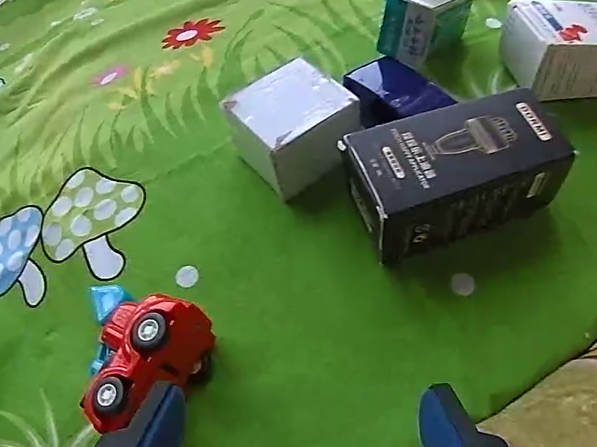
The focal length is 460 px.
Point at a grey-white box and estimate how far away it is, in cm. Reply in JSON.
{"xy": [289, 125], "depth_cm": 17.3}
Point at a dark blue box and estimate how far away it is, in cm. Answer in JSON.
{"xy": [398, 93], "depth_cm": 18.5}
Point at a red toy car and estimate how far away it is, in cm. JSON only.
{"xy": [148, 361], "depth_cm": 14.2}
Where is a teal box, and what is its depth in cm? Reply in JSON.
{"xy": [422, 22], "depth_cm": 17.7}
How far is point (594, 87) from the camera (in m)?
0.195
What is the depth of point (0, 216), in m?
0.216
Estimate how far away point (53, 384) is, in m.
0.172
